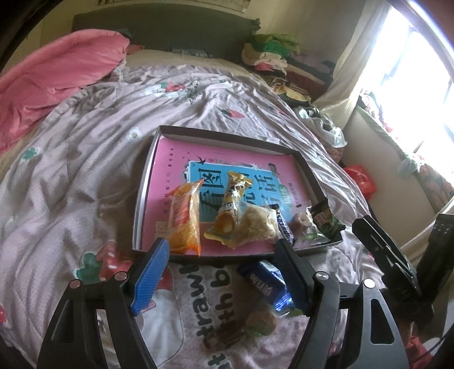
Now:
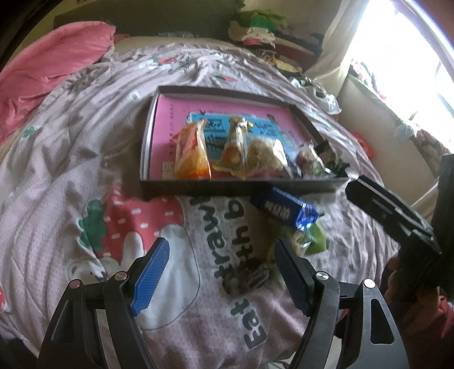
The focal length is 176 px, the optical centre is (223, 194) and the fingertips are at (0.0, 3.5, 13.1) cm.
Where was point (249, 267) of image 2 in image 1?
[227, 331]
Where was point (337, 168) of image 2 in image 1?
[331, 232]
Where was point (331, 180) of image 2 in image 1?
[322, 245]
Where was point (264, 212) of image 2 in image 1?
[249, 283]
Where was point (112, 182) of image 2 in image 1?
[106, 240]
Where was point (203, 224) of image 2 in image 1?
[190, 290]
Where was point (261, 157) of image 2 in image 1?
[253, 230]
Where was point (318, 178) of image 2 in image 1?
[309, 245]
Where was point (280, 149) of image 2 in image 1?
[274, 218]
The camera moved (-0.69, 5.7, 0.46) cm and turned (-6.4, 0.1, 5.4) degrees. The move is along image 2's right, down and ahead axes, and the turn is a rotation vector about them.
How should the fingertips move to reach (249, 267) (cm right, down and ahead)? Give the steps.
Same point in image 1: (227, 331)
Lens distortion: too large to triangulate
Depth by eye ≈ 16.3 cm
Right of the camera ≈ 2.5 cm
Down from the camera ≈ 7.3 cm
Offset = (right, down, depth) - fingertips = (2.5, 7.3, 16.3) - (0.0, 3.5, 13.1) = (2.5, 3.8, 3.2) cm
Between the fingers? no
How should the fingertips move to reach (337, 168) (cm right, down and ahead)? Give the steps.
Same point in image 1: (331, 232)
Lens distortion: too large to triangulate
Depth by eye ≈ 23.8 cm
Right of the camera ≈ 18.4 cm
Down from the camera ≈ -4.1 cm
Offset = (right, down, depth) - fingertips = (18.4, -4.1, 23.8) - (0.0, 3.5, 13.1) = (18.4, -7.6, 10.7) cm
Between the fingers? no
